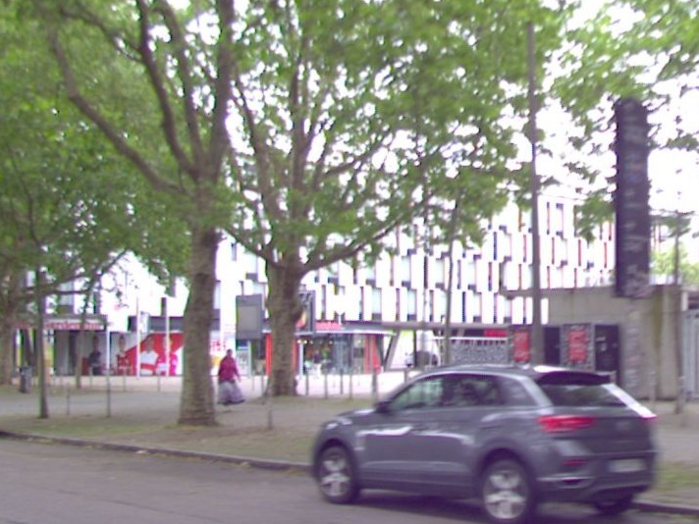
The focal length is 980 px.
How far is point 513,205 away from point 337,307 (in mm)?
47560

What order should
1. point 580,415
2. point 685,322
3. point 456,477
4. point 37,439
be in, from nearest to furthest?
point 580,415
point 456,477
point 37,439
point 685,322

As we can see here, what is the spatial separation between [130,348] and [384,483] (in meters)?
73.1

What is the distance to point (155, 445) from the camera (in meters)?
18.9

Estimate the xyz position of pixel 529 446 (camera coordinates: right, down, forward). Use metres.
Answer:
(1.64, 1.64, 8.76)

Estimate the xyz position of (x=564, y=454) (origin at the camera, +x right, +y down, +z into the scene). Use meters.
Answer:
(1.92, 1.68, 8.52)

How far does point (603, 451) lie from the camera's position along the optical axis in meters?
8.66

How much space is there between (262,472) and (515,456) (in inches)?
268

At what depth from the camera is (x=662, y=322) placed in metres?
26.8

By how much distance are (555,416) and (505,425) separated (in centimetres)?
54

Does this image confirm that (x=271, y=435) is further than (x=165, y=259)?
No

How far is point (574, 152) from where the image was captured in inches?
851

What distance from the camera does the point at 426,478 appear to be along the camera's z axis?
9685 millimetres

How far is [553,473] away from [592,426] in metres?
0.58

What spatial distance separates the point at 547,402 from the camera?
8.82 m

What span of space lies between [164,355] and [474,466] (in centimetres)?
7193

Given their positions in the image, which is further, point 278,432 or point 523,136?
point 523,136

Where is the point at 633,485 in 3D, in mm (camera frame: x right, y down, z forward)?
(2679, 2057, 8886)

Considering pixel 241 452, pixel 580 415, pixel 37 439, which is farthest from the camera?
pixel 37 439

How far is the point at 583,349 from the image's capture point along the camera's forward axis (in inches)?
1074

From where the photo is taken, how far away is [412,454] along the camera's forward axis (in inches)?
390

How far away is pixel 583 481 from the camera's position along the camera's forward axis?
8.54m
